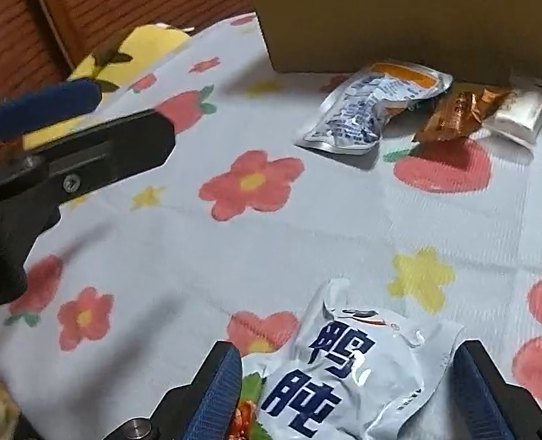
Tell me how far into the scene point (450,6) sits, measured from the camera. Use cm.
20
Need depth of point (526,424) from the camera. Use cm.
7
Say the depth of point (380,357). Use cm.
10
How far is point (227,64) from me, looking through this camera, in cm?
36
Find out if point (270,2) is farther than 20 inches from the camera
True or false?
False
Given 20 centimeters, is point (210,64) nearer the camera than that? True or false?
False
